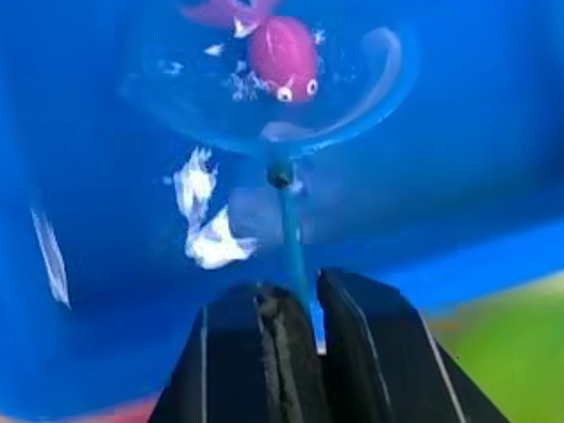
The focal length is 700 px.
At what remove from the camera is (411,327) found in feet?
0.241

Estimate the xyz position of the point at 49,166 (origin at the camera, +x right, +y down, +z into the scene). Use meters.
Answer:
(-0.058, -0.011, 0.172)

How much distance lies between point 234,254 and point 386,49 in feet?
0.233

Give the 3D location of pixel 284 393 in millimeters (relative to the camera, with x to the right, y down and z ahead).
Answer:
(0, 18, 69)

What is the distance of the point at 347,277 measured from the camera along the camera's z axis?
8.4 cm

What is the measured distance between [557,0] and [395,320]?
175 millimetres

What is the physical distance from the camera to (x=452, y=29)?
0.676 ft

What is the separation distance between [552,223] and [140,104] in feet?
0.333

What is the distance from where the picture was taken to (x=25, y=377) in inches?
5.12

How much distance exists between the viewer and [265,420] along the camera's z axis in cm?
6.1

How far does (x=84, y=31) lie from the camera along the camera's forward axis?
17.7 centimetres

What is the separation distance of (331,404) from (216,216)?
11.3cm

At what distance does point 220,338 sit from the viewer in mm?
73

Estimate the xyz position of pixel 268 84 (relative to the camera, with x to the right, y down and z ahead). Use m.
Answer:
(-0.004, -0.032, 0.183)

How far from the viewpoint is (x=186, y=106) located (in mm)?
179

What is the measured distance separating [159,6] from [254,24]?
25 mm

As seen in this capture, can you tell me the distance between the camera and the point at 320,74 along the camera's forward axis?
188 mm

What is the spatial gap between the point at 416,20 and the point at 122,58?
0.083 meters
